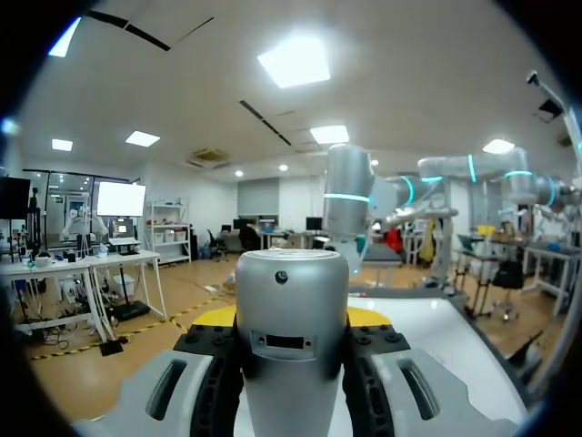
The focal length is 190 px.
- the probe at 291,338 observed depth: 0.07 metres
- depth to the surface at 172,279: 2.88 metres
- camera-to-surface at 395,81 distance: 1.53 metres
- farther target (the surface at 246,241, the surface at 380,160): the surface at 246,241
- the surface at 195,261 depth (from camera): 4.45 metres
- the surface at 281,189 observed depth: 5.40 metres
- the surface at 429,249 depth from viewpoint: 3.46 metres
